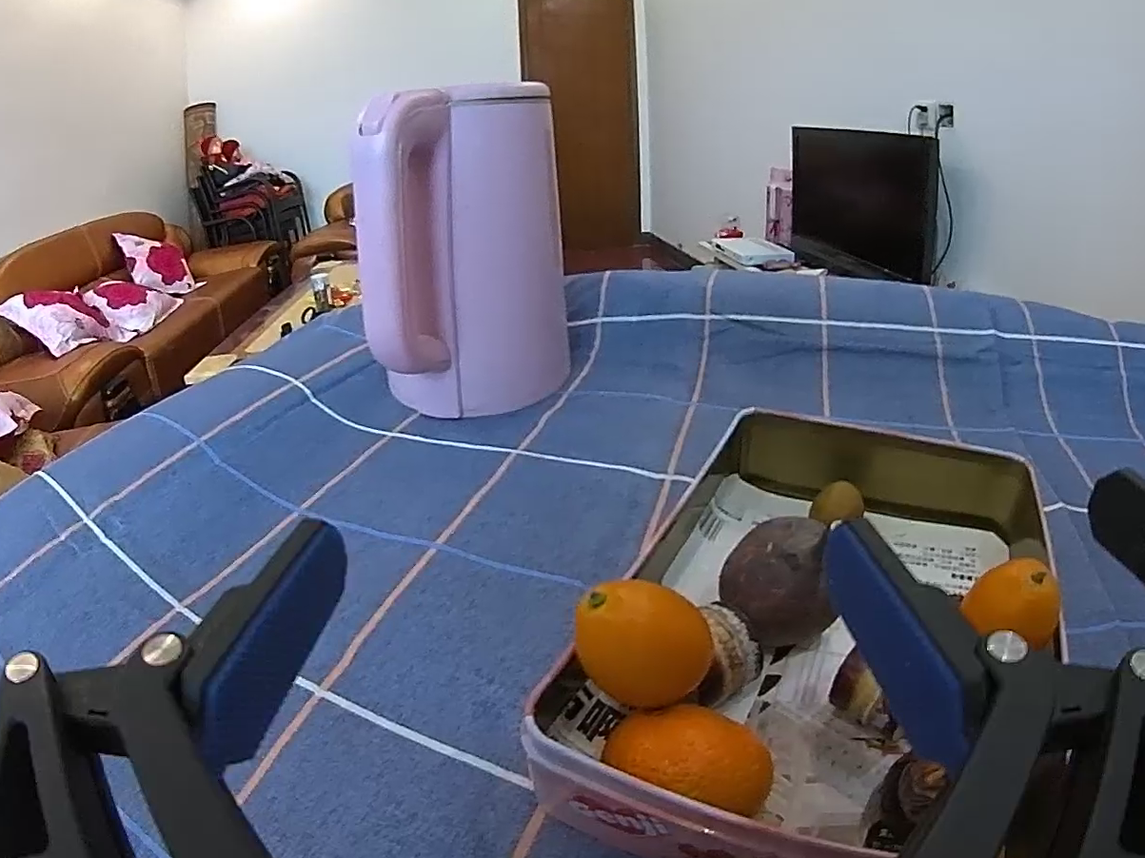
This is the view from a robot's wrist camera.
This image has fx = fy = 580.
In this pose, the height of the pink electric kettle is 19.3 centimeters.
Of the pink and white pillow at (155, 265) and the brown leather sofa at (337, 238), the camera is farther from the brown leather sofa.
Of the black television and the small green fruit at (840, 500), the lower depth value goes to the small green fruit.
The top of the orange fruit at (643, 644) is 6.4 centimeters above the table.
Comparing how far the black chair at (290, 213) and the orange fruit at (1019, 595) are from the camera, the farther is the black chair.
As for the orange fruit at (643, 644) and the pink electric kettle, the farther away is the pink electric kettle.
